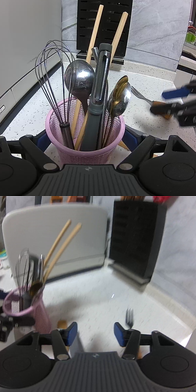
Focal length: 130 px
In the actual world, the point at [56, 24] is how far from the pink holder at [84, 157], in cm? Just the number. 38.6
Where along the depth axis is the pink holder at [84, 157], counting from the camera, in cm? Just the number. 10.5
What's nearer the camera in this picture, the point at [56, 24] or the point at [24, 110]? point at [24, 110]
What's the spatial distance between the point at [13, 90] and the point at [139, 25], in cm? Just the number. 41.0
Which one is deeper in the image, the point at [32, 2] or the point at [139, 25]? point at [139, 25]
